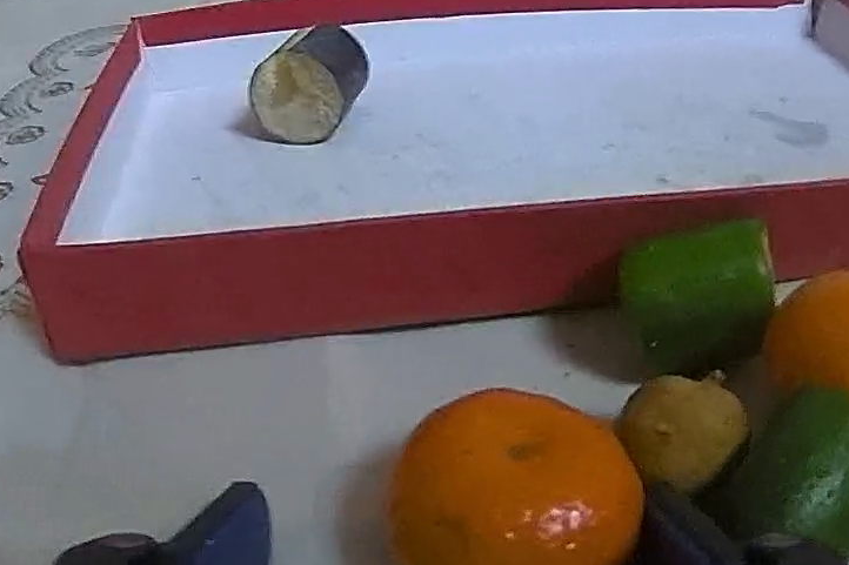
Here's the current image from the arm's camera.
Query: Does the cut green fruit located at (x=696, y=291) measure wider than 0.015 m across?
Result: yes
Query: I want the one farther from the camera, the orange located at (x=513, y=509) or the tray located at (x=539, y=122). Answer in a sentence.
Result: It's the tray.
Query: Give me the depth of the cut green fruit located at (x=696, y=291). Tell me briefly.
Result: 0.184 m from the camera.
